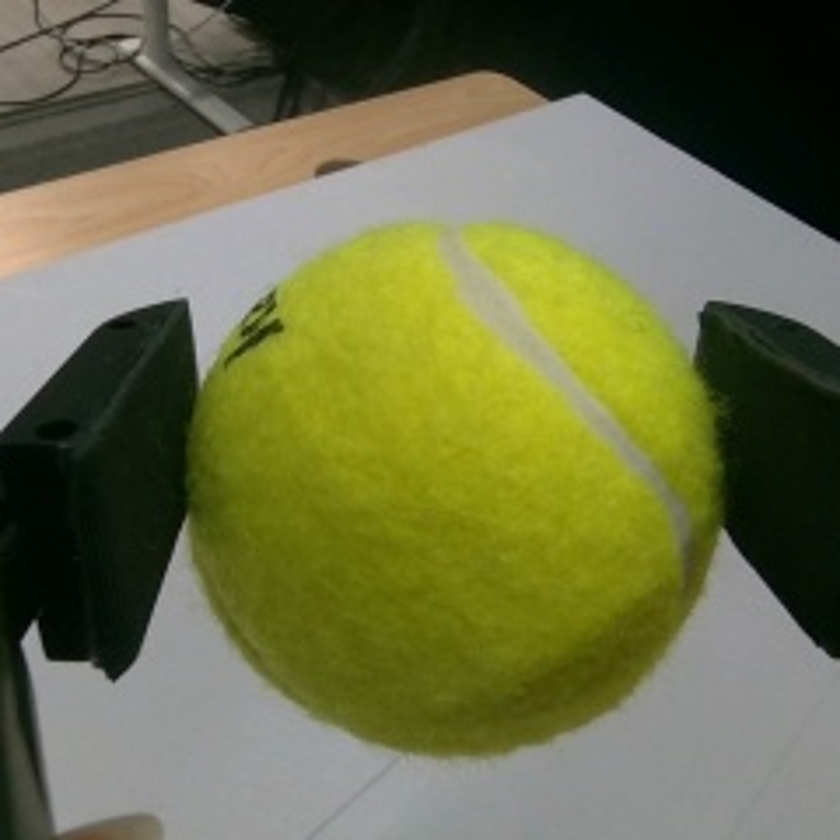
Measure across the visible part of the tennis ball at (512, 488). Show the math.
Real size: about 5.5 cm
Endpoints: (190, 488), (719, 488)
Size in the image = 719 - 190 = 529 px
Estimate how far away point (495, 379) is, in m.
0.065
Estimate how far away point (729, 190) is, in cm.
58.3
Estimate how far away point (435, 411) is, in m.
0.065
